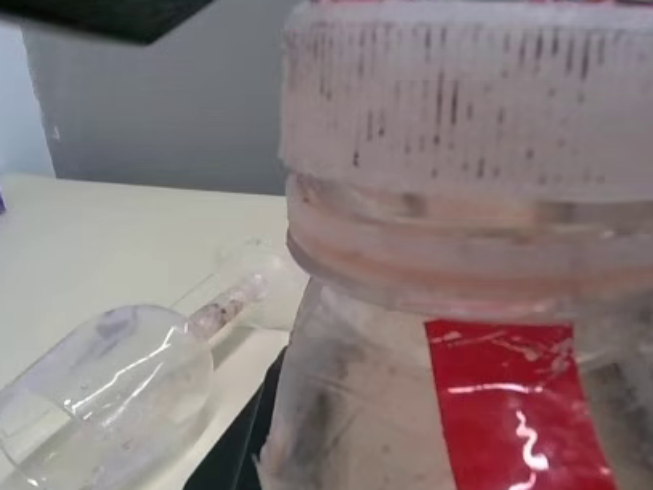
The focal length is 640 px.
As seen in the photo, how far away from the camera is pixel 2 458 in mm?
312

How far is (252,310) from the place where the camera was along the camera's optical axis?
1.383 feet

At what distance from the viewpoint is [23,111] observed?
0.85 metres

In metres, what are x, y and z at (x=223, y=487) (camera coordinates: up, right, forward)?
(-0.025, -0.011, 0.066)

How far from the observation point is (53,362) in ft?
0.94

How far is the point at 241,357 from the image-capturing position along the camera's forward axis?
37.5 cm

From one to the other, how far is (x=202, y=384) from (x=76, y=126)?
2.126ft

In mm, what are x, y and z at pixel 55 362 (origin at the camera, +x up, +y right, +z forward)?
(-52, -117, 287)

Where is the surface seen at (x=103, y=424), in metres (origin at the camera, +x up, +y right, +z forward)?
(-0.084, -0.103, 0.301)

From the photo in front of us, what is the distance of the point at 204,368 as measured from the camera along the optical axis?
1.064ft

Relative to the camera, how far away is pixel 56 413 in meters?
0.28

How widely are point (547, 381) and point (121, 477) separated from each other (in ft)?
0.90

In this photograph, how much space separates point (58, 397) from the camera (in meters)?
0.28

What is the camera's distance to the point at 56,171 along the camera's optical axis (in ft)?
2.99
